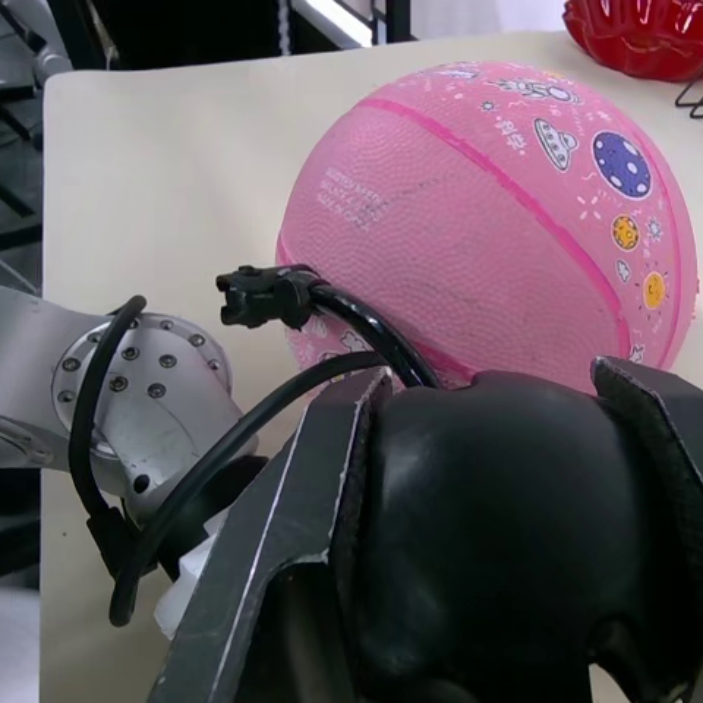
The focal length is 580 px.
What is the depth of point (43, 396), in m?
0.202
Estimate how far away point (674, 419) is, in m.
0.068
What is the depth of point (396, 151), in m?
0.191
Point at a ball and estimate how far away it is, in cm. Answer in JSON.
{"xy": [486, 201], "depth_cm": 18.0}
